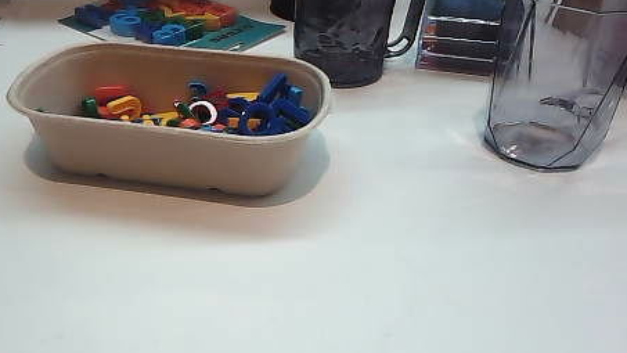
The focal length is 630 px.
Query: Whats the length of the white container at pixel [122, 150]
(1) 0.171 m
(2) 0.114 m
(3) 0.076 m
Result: 1
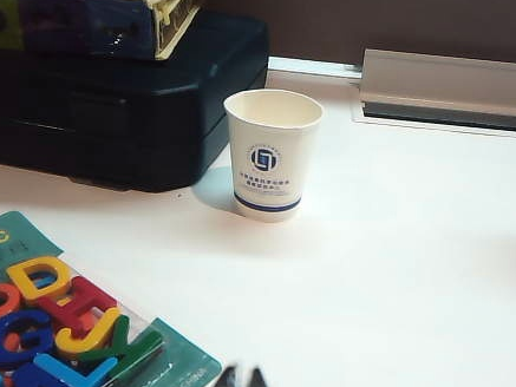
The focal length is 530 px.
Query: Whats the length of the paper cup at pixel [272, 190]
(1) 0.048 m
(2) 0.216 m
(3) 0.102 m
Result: 3
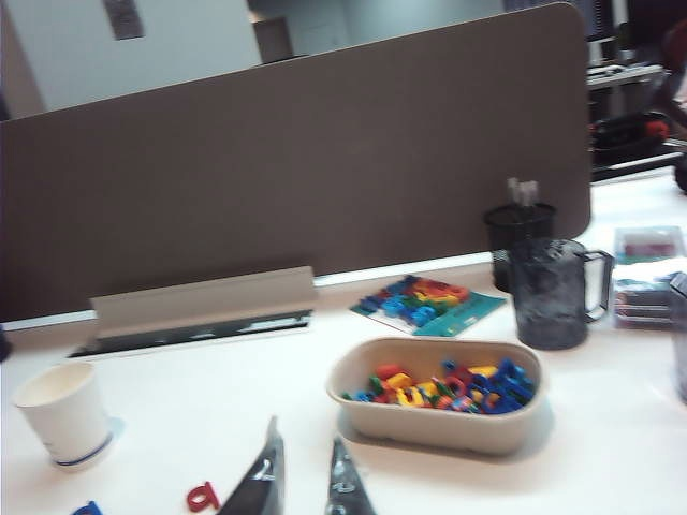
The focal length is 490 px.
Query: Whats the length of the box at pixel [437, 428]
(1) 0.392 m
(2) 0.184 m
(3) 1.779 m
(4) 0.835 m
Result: 2
